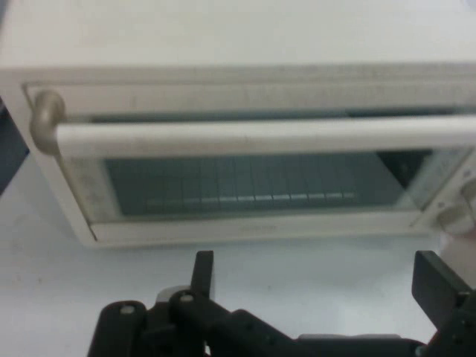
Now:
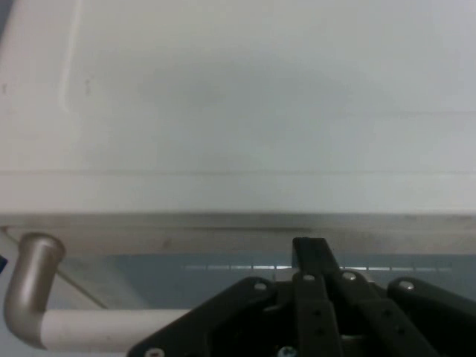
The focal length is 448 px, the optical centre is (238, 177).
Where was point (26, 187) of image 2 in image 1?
[41, 55]
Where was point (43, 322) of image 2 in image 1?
[58, 131]
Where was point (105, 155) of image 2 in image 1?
[94, 38]
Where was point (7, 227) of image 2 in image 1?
[26, 85]
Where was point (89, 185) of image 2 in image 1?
[84, 54]
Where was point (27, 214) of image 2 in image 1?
[44, 70]
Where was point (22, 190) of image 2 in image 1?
[39, 56]
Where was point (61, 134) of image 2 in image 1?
[63, 27]
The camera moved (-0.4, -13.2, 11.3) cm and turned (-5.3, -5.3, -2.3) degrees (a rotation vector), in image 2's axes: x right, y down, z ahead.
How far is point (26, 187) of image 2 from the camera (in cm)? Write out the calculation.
Same point in image 1: (41, 55)
Lens distortion: small
Corrected for the turn = (41, 55) rotated by (5.3, 5.3, 2.3) degrees = (89, 7)
Parallax in y = 7 − 187 = -180 px
Pixels from centre = 7 − 177 = -170 px
Depth = (focal length × move down − pixels from centre × move ahead) / parallax = (448 × (-13.2) − (-170) × 11.3) / (-180) = (-5913.6 − (-1921)) / (-180) = -3992.6 / (-180) = 22.2 cm
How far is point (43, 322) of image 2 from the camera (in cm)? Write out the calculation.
Same point in image 1: (58, 131)
Lens distortion: small
Corrected for the turn = (58, 131) rotated by (5.3, 5.3, 2.3) degrees = (105, 84)
Parallax in y = 84 − 322 = -238 px
Pixels from centre = 84 − 177 = -93 px
Depth = (focal length × move down − pixels from centre × move ahead) / parallax = (448 × (-13.2) − (-93) × 11.3) / (-238) = (-5913.6 − (-1050.9)) / (-238) = -4862.7 / (-238) = 20.4 cm
